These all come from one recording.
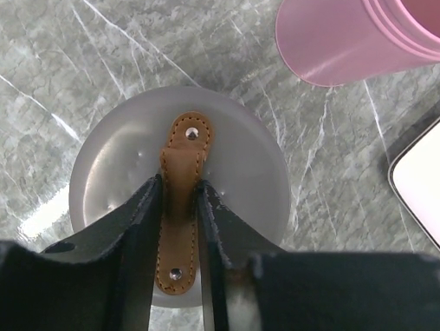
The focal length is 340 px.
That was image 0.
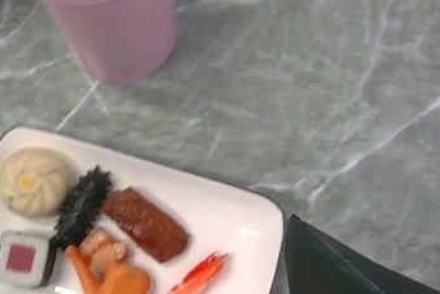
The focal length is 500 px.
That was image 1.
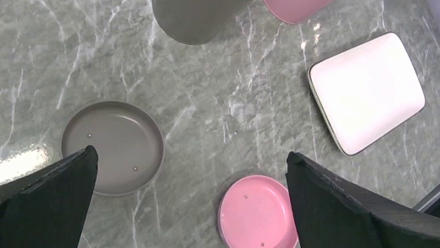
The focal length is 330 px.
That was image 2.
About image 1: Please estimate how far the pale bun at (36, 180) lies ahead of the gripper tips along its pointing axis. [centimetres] 16.6 centimetres
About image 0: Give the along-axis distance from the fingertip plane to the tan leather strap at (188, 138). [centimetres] 1.5 centimetres
